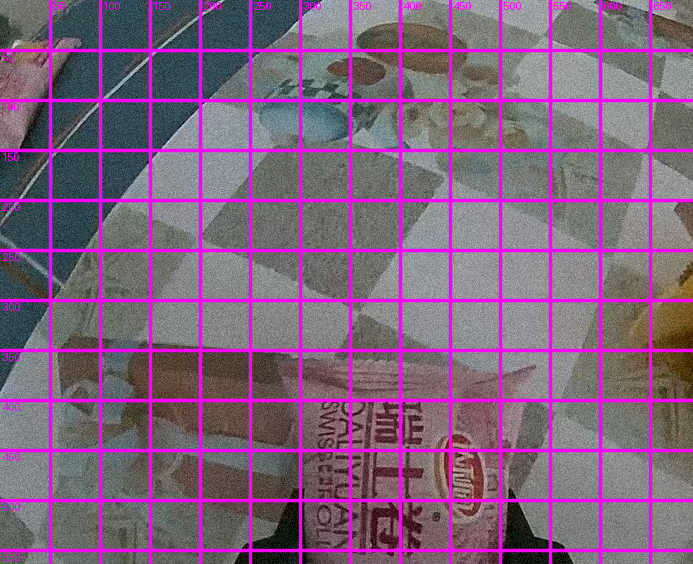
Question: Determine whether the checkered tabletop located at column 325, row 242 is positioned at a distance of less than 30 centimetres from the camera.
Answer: yes

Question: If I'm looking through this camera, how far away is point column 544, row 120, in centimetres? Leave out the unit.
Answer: 17.3

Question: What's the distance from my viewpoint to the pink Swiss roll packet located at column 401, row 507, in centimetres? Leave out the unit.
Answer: 8.3

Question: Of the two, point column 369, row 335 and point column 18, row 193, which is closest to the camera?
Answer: point column 369, row 335

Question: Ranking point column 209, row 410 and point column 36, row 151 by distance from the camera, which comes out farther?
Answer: point column 36, row 151

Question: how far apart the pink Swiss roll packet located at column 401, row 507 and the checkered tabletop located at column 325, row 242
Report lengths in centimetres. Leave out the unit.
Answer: 9.3

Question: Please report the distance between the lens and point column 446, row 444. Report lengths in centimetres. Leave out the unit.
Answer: 9.0

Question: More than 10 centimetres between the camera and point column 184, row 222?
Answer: yes

